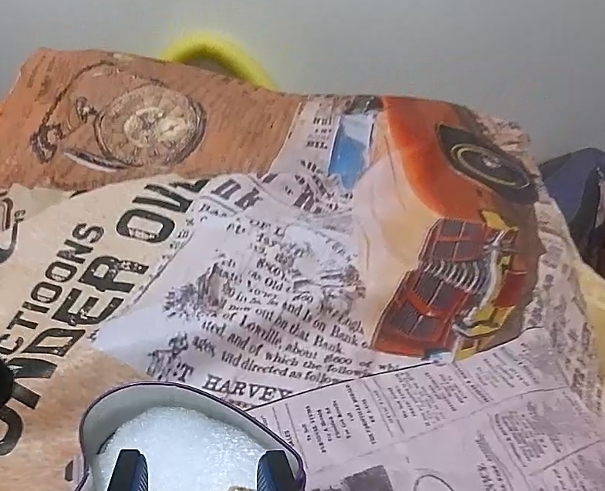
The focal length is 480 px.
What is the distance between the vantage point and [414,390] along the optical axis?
0.25m

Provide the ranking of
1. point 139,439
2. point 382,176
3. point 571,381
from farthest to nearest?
1. point 382,176
2. point 571,381
3. point 139,439

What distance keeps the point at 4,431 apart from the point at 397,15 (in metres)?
1.32

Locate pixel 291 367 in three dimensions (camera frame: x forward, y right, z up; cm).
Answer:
(26.0, -0.6, -6.7)

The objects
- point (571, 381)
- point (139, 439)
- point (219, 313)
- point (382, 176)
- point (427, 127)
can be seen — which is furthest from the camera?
point (427, 127)

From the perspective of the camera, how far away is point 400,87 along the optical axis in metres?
1.32

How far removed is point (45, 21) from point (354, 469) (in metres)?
1.52

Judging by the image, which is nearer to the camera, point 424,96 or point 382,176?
point 382,176

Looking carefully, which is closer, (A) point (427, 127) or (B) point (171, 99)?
(B) point (171, 99)

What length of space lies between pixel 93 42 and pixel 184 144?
101.5cm

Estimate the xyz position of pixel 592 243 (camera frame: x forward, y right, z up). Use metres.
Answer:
(1.190, 0.837, 0.053)

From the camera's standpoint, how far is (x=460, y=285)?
33.9 centimetres

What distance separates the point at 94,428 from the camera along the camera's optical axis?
18.3cm

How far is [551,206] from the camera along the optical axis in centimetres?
53.4

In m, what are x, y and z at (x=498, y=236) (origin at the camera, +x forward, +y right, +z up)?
(0.453, 0.198, 0.017)

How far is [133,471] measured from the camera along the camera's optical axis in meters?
0.10

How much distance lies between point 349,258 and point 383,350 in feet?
0.27

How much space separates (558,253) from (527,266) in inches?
2.64

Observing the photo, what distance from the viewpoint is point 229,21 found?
1.24m

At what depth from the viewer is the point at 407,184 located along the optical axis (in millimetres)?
533

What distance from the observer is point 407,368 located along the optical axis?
0.27 meters

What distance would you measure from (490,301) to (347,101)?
0.52 m

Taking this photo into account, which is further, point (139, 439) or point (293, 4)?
point (293, 4)
